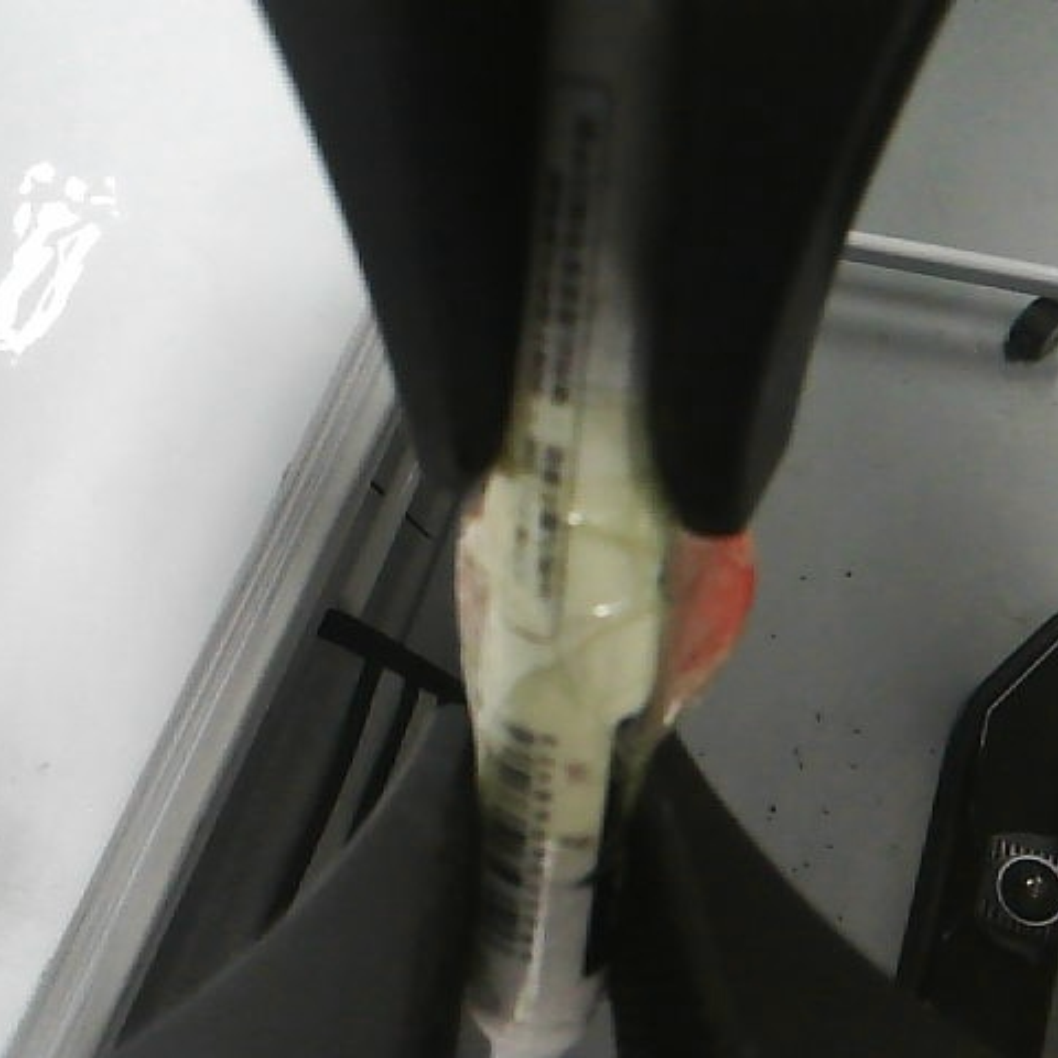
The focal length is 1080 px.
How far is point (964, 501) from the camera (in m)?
1.086
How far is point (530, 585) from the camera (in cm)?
8.8
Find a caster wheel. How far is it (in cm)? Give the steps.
Location: (1043, 325)
Endpoints: (1019, 359), (1057, 302)
Size in pixels = √((1057 − 1019)² + (359 − 302)²) = 69 px
Actual size ≈ 6.6 cm
Distance from the camera = focal length × actual size / size in pixels = 1080 × 6.6 / 69 = 103.3 cm
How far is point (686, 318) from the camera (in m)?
0.072
